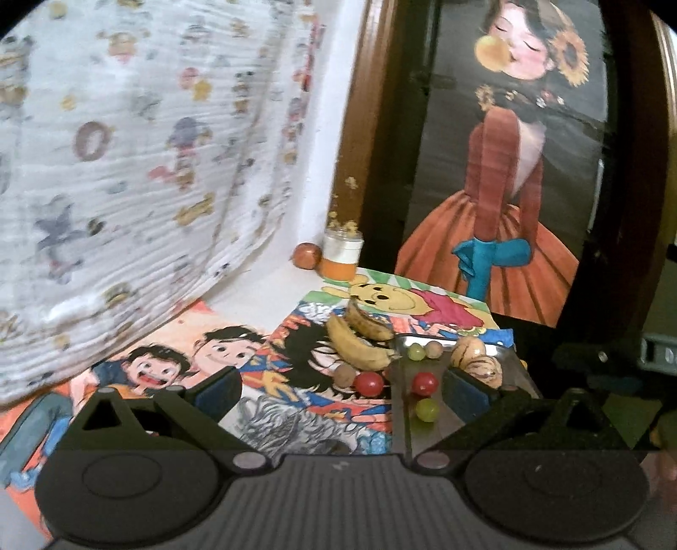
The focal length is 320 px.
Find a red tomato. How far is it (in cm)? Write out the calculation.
Position in the image: (370, 384)
Endpoints: (361, 394), (377, 373)
Span in the image = sqrt((377 - 361)**2 + (394 - 373)**2) = 26 px
Real span ~ 2.9 cm
Depth = focal length * real span / span in the image = 320 * 2.9 / 26 = 35.7 cm
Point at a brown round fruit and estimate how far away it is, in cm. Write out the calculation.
Position in the image: (306, 257)
Endpoints: (304, 269), (309, 243)
Span in the image = sqrt((309 - 304)**2 + (269 - 243)**2) = 26 px
Real span ~ 6.1 cm
Depth = focal length * real span / span in the image = 320 * 6.1 / 26 = 75.1 cm
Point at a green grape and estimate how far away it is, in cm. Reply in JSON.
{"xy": [417, 354], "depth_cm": 42.0}
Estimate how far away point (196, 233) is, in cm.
35.7
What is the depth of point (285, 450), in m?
0.240
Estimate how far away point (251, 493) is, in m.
0.048
